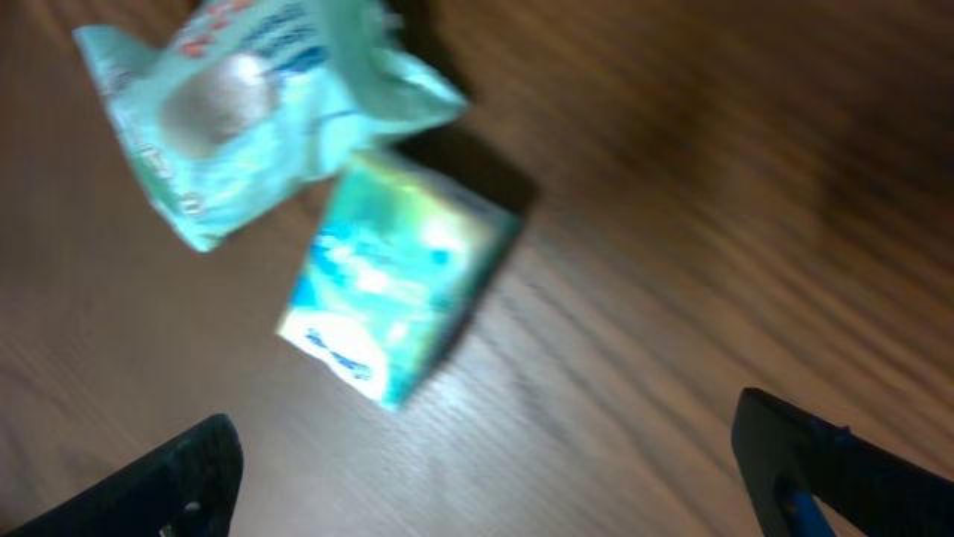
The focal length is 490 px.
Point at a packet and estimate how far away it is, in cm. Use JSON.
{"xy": [412, 239], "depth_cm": 14.2}
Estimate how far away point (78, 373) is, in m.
0.259
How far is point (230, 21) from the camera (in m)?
0.138
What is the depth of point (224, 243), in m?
0.205
